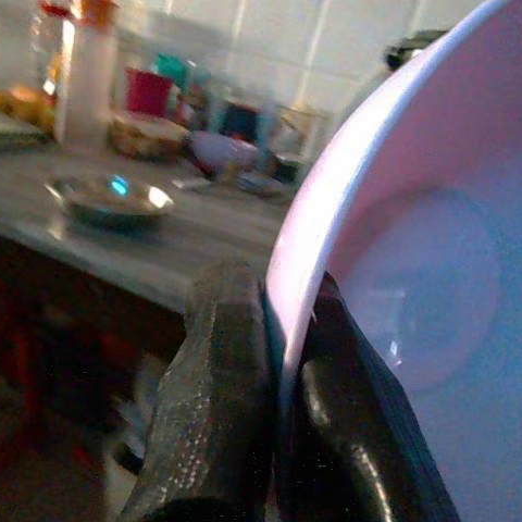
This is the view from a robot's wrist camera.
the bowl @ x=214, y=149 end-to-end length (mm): 127
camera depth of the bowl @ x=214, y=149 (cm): 89.7
